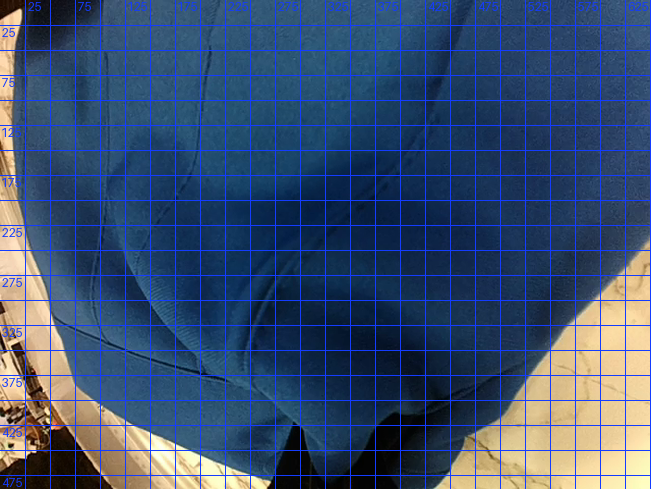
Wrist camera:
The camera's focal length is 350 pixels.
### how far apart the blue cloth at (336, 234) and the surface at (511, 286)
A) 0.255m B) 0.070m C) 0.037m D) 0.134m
C)

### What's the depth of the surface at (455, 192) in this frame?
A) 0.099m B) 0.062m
B)

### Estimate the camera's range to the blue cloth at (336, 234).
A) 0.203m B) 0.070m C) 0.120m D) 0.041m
B)

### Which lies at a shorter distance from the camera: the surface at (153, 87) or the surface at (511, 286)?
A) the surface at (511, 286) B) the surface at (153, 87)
A)

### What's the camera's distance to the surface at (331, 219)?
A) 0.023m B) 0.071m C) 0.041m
B)

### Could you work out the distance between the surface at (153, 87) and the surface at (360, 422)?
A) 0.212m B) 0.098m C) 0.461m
B)

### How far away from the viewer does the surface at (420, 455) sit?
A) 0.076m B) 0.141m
A)

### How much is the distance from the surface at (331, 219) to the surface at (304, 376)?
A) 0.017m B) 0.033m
B)

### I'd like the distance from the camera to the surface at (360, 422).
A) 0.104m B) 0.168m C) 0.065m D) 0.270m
C)

